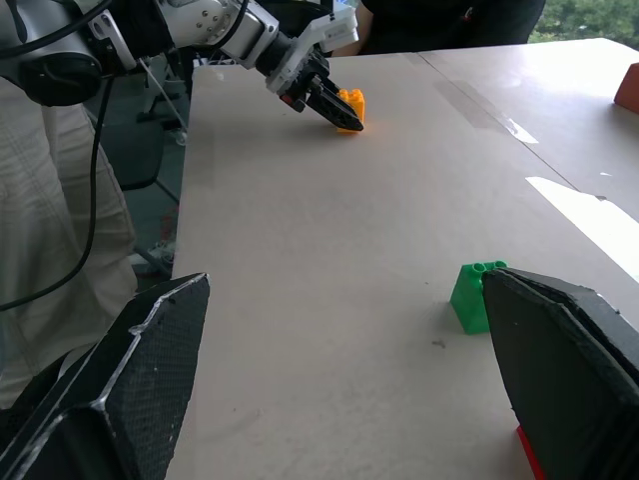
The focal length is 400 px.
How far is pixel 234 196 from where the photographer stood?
385 millimetres

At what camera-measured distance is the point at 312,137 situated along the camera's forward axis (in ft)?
1.538

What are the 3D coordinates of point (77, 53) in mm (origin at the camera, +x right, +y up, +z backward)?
(-194, 153, -319)

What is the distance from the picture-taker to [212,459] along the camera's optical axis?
0.207 meters

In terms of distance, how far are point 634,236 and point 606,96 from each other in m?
0.321

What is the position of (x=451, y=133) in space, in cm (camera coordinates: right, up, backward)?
(16.7, 12.8, -47.1)

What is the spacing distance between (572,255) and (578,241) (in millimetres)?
21

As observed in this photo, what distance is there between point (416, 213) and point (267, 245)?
140 millimetres

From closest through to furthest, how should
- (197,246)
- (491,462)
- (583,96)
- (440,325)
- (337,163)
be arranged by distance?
(491,462) → (440,325) → (197,246) → (337,163) → (583,96)

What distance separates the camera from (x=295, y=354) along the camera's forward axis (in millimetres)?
253

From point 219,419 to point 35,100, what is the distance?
1.008ft

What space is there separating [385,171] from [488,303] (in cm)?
32.8

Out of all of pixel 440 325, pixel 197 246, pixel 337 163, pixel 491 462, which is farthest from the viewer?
pixel 337 163

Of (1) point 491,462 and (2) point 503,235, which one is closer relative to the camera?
(1) point 491,462

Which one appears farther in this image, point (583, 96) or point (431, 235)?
point (583, 96)

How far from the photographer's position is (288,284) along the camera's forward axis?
29.8cm

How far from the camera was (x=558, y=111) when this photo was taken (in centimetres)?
51.1

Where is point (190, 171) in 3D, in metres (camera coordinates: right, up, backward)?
(-0.134, 0.074, -0.426)

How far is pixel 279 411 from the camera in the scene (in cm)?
22.6

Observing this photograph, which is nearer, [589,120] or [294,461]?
[294,461]

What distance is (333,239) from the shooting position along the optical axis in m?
0.335

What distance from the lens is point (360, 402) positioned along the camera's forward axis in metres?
0.229

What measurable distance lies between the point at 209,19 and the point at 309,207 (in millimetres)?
209
